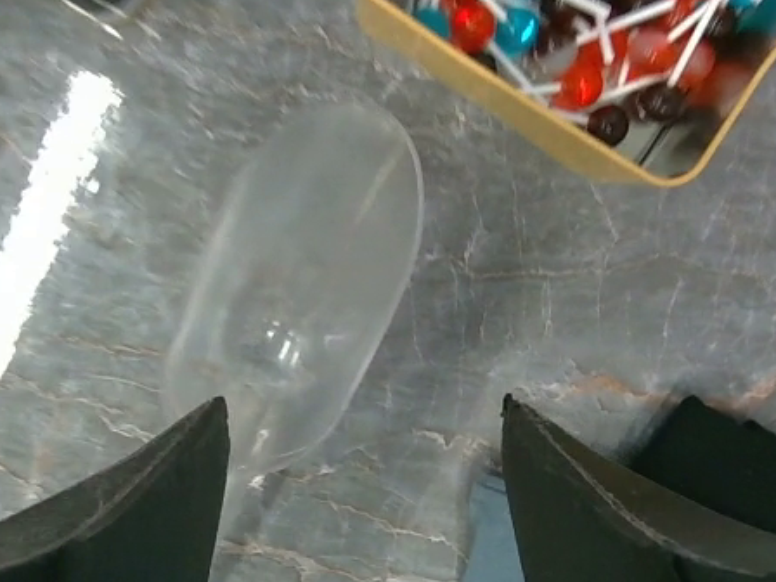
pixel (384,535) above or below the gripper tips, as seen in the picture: Below.
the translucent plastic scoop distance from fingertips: 104 mm.
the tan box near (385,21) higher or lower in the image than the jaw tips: Higher.
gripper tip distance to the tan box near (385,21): 115 mm.
